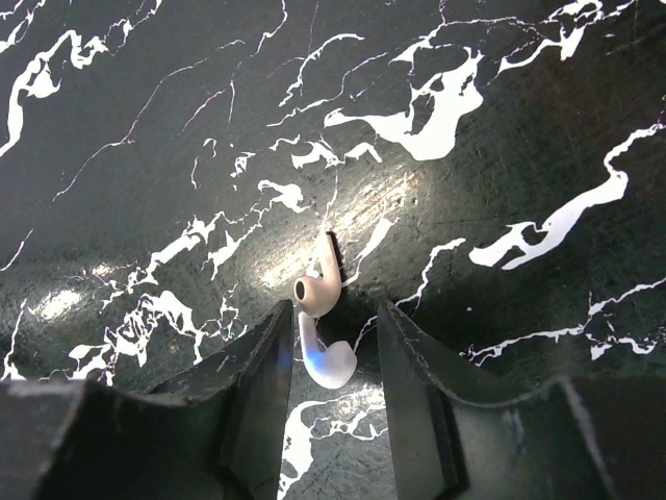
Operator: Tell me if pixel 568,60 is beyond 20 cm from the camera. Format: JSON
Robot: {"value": false}
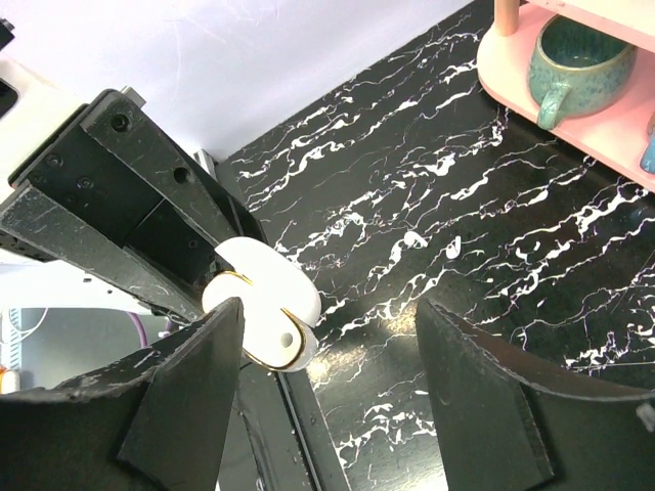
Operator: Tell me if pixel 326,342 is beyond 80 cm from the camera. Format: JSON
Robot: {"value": false}
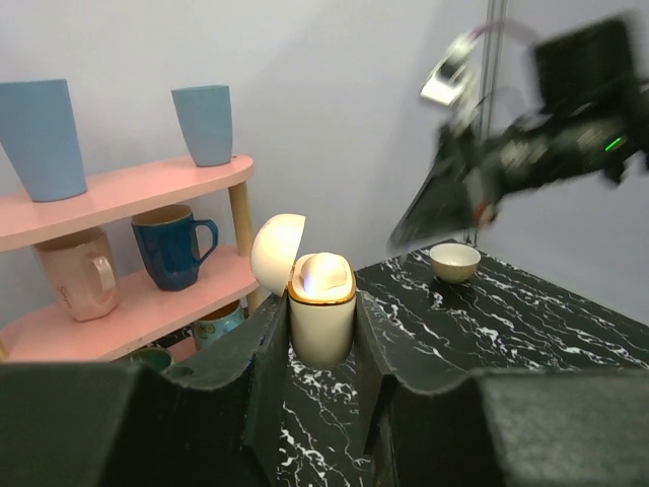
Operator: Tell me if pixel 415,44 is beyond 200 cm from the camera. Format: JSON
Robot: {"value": false}
